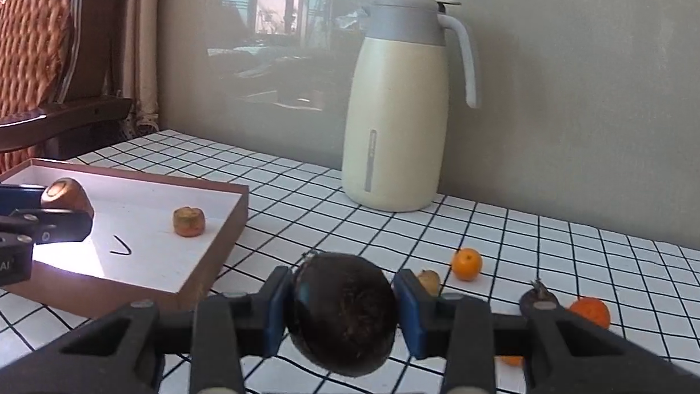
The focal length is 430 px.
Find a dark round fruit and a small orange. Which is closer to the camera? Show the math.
Dark round fruit: at (340, 306), depth ≈ 11.5 cm
Small orange: at (594, 306), depth ≈ 31.1 cm
Depths: 11.5 < 31.1
Closer to the camera: dark round fruit
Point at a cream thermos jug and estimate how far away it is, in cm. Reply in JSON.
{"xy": [400, 91], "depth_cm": 50.6}
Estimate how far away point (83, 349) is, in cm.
6.8
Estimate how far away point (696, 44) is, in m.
0.433
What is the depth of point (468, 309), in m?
0.090
